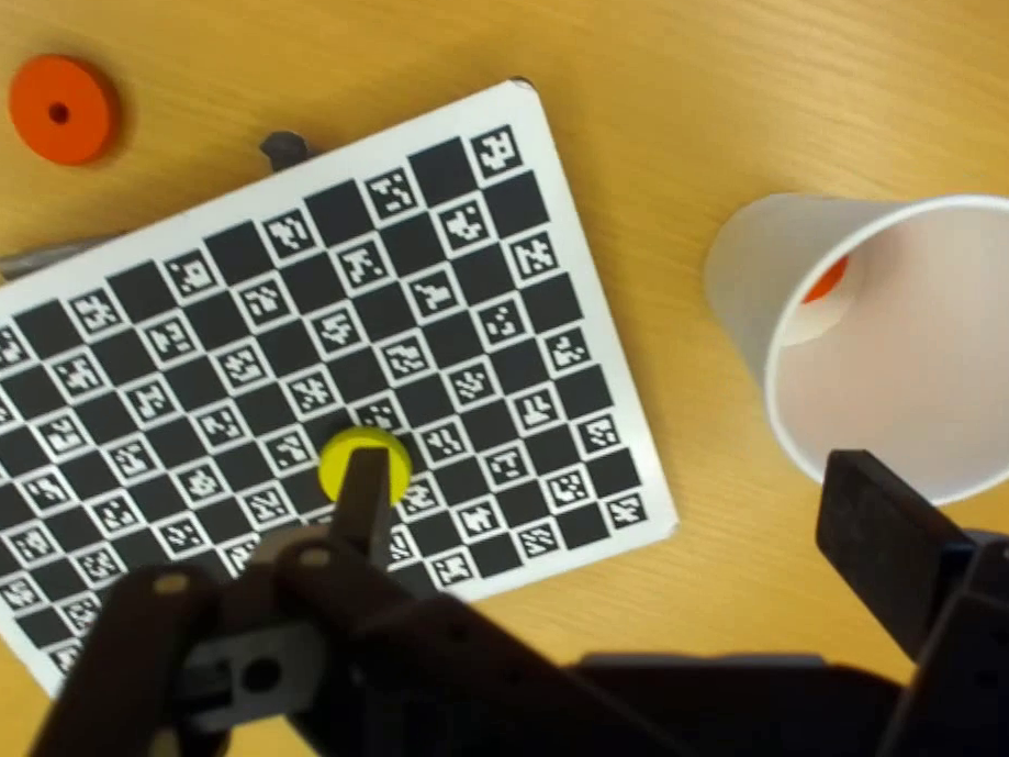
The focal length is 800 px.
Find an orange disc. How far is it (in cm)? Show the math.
Location: (60, 90)
Opposite edges: (10, 97), (117, 123)
Size in the image = √((117 − 10)² + (123 − 97)²) = 110 px
True size ≈ 3.7 cm
Depth = focal length × true size / size in the image = 800 × 3.7 / 110 = 26.9 cm
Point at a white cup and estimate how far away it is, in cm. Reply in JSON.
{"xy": [929, 368], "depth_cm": 26.3}
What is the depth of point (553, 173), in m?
0.284
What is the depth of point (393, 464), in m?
0.319
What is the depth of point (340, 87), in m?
0.292
